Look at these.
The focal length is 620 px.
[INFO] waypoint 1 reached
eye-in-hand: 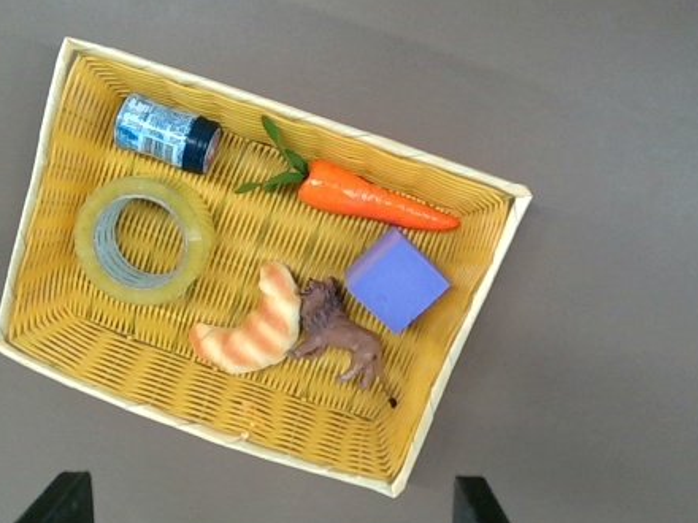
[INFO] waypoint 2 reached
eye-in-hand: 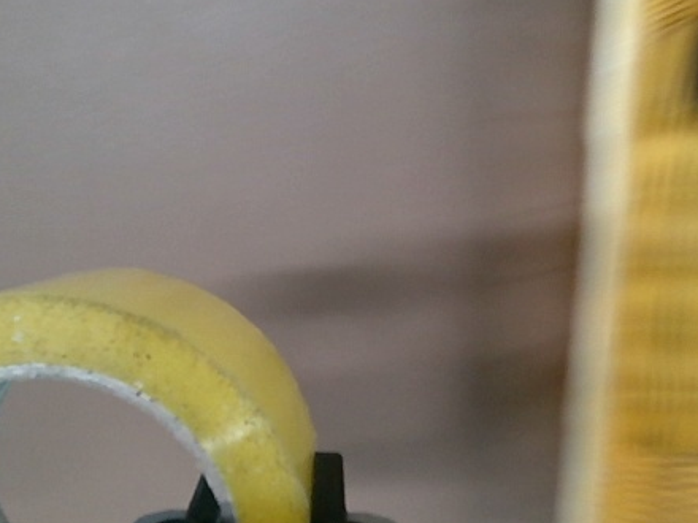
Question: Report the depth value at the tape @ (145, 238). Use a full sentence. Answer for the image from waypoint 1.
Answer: The tape @ (145, 238) is at a depth of 56.7 cm.

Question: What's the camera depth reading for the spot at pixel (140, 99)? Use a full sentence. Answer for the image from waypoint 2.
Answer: From the lens, the spot at pixel (140, 99) is about 30.0 cm away.

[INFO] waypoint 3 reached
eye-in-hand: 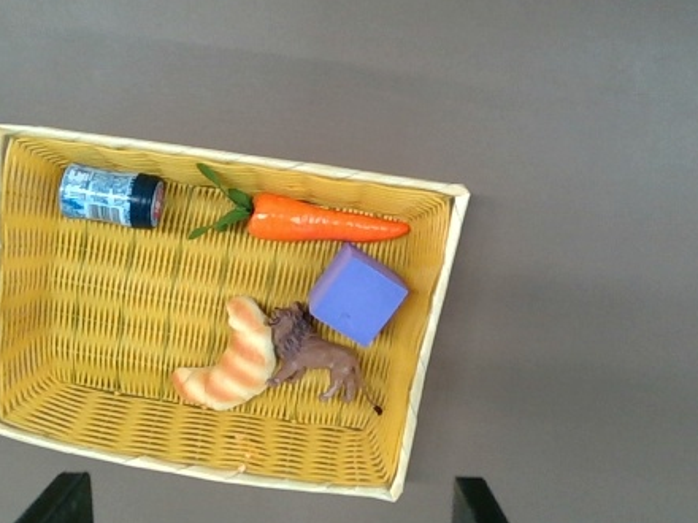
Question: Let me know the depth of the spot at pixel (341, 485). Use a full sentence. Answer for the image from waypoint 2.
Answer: The spot at pixel (341, 485) appears at a camera distance of 14.1 cm.

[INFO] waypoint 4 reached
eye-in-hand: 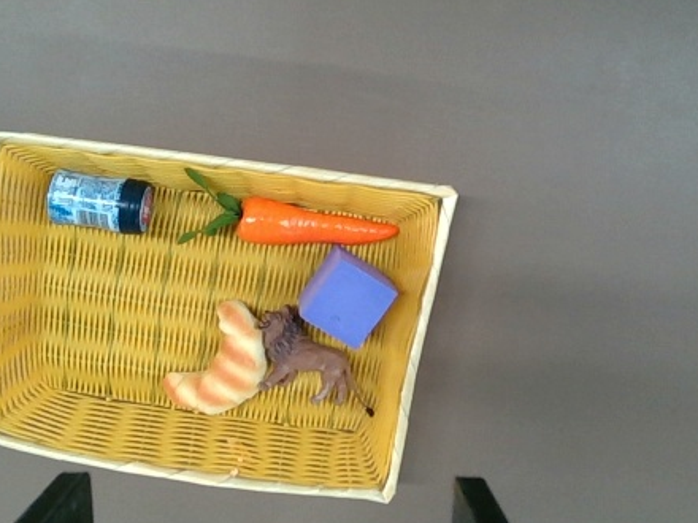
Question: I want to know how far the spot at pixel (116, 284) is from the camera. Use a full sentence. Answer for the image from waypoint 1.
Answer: Looking through the camera, the spot at pixel (116, 284) is about 53.1 cm away.

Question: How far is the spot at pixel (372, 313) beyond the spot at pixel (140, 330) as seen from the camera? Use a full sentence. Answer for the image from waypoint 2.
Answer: The camera's distance to the spot at pixel (372, 313) is greater than its distance to the spot at pixel (140, 330) by 20.1 cm.

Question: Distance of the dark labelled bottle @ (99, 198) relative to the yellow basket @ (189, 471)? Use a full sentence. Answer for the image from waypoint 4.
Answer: As the crow flies, the yellow basket @ (189, 471) to the dark labelled bottle @ (99, 198) is 25.8 cm.

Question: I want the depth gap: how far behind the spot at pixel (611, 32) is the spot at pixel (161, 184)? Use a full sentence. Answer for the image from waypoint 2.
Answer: The distance from the camera to the spot at pixel (161, 184) minus the distance to the spot at pixel (611, 32) comes out to 8.1 cm.

